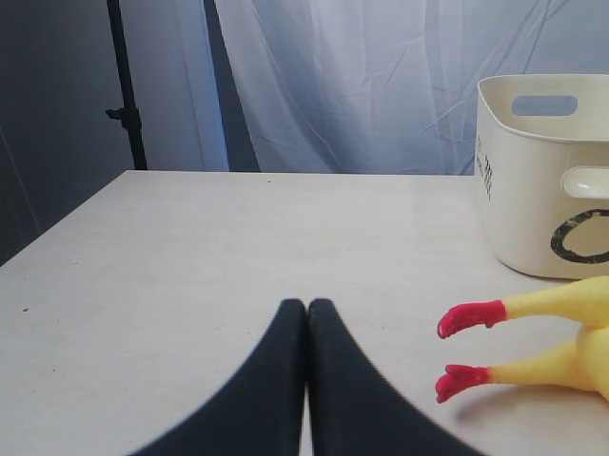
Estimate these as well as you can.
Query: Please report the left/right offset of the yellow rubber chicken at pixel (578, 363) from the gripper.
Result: right 18.1 centimetres
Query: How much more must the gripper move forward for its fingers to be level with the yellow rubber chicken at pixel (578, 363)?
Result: 15.8 centimetres
